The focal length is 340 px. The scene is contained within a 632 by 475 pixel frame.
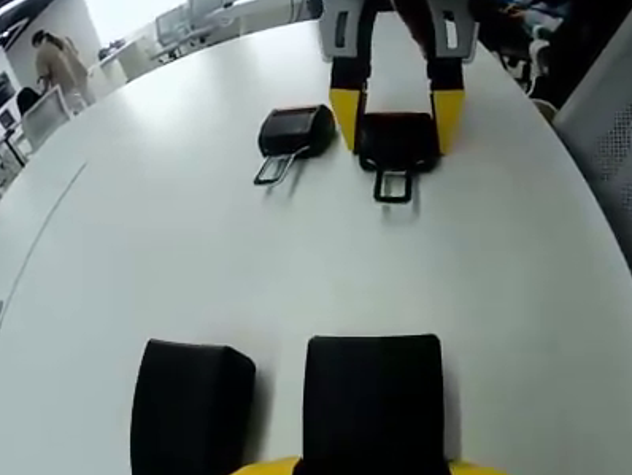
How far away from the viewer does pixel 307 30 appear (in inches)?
20.92

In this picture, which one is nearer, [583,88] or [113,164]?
[583,88]

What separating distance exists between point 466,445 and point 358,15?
255 millimetres

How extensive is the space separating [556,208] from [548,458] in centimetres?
15.1

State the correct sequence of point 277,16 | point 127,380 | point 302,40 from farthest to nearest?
point 277,16, point 302,40, point 127,380

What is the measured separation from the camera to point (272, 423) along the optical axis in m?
0.133

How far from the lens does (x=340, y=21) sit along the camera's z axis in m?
0.200

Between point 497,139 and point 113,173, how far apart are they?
37.8 centimetres

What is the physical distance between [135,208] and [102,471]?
0.675 feet

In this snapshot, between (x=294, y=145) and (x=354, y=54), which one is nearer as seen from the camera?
(x=354, y=54)

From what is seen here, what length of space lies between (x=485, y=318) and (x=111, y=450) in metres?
0.215

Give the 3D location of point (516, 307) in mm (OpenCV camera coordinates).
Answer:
(98, 31, 141)

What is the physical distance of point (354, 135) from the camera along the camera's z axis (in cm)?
23.4

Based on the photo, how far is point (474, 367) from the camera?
5.06 inches

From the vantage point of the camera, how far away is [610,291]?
132 millimetres

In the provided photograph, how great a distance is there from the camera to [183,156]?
30.1 cm

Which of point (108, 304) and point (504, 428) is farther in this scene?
point (108, 304)

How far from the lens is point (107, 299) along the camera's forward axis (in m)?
0.208

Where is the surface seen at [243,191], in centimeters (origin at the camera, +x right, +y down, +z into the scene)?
(-5.2, -3.4, 24.0)

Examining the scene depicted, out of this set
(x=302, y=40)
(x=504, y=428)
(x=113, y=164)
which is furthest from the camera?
(x=302, y=40)

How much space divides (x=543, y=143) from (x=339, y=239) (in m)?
0.184

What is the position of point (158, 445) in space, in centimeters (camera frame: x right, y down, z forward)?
(-7.0, 8.1, 11.1)

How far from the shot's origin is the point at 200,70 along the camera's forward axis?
50.2 cm
